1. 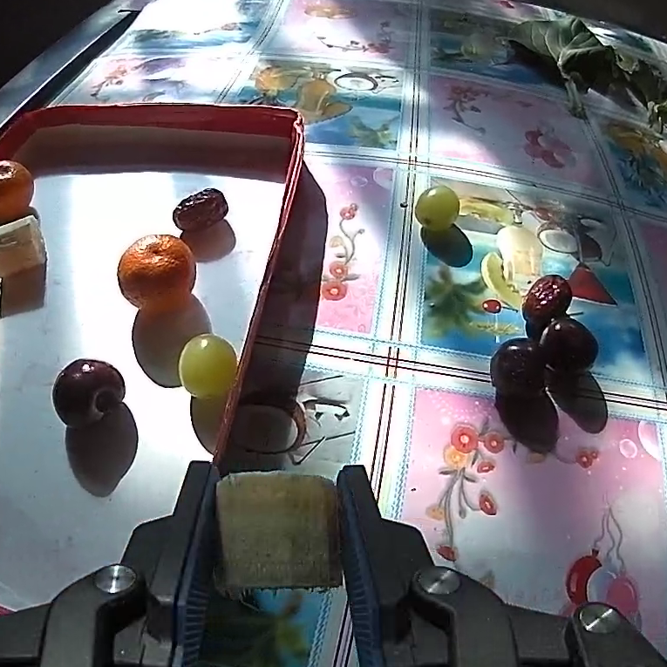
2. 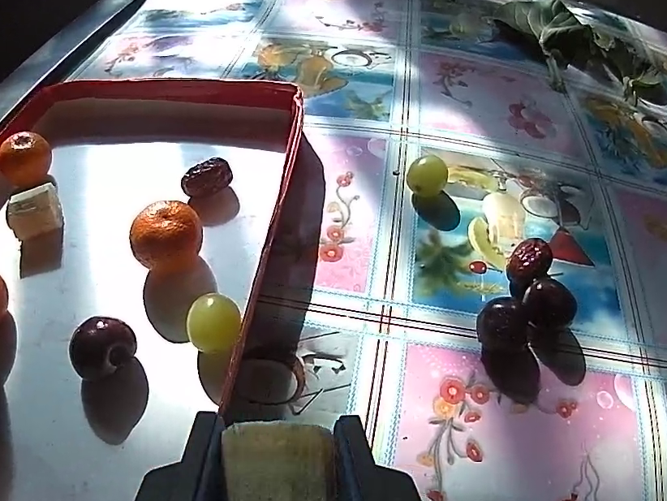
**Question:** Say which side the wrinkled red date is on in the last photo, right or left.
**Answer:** left

